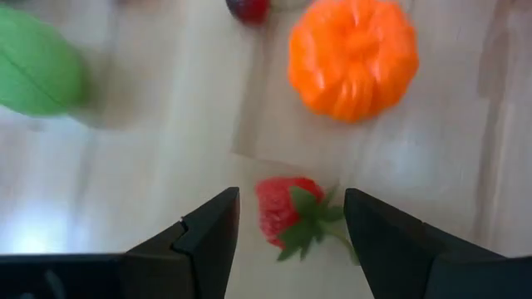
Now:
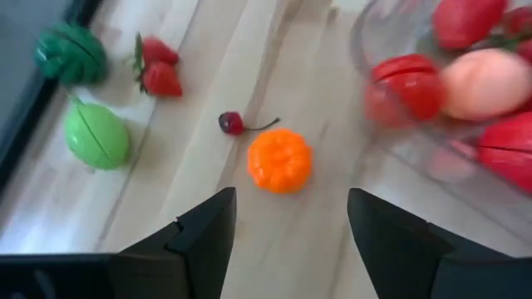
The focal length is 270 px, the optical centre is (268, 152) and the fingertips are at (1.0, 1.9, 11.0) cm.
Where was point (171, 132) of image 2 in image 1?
[148, 46]
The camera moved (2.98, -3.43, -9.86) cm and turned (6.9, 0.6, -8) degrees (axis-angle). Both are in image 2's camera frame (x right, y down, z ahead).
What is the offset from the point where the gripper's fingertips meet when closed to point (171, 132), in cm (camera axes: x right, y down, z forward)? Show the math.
In image 1: (148, 46)
Lens distortion: small
Corrected for the turn = (148, 46) rotated by (-6.9, -0.6, 8) degrees = (163, 67)
Shift in y = 67 − 132 = -65 px
Pixels from centre = 67 − 152 = -85 px
Depth = (focal length × move down − pixels from centre × move ahead) ÷ shift = (270 × (-3.43) − (-85) × (-9.86)) ÷ (-65) = (-926.1 − 838.1) ÷ (-65) = -1764.2 ÷ (-65) = 27.1 cm
Right of the camera = (x − centre x) × depth ÷ focal length = (171 − 268) × 27.1 ÷ 270 = -9.7 cm
Down from the camera = (y − centre y) × depth ÷ focal length = (132 − 152) × 27.1 ÷ 270 = -2.0 cm
From the fingertips = (right, down, depth) − fingertips = (-9.7, -2.0, 27.1) − (1.0, 1.9, 11.0) = (-10.7, -3.9, 16.1) cm
Is that point where the fingertips would close? no
